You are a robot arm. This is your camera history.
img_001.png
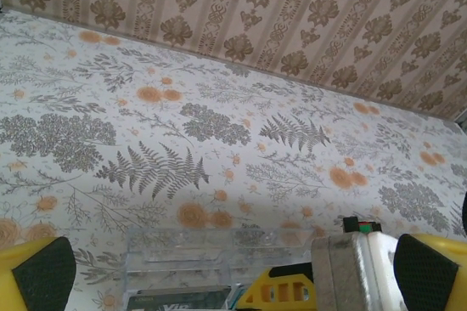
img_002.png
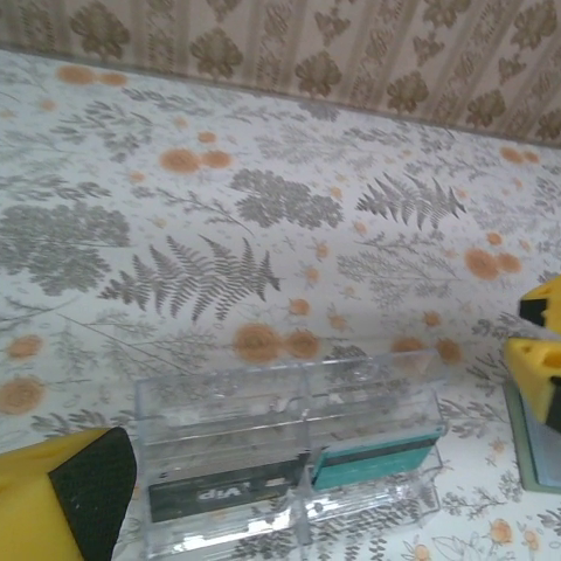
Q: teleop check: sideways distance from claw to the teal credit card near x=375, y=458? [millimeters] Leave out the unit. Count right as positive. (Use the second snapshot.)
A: 19
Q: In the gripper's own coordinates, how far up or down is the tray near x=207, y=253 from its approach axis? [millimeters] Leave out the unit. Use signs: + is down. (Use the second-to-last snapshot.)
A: 243
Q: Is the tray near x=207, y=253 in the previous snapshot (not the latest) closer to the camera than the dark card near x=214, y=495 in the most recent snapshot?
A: No
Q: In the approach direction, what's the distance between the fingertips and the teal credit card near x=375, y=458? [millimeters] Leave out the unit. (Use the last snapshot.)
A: 157
